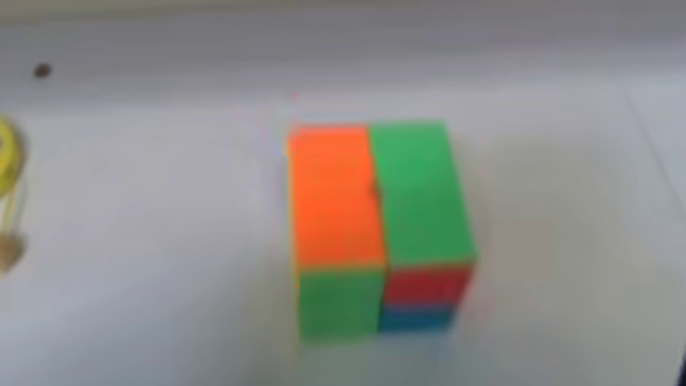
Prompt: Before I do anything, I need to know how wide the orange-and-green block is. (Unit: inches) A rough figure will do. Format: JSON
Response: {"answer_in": 2}

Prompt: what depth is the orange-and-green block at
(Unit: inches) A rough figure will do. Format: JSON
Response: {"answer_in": 7}

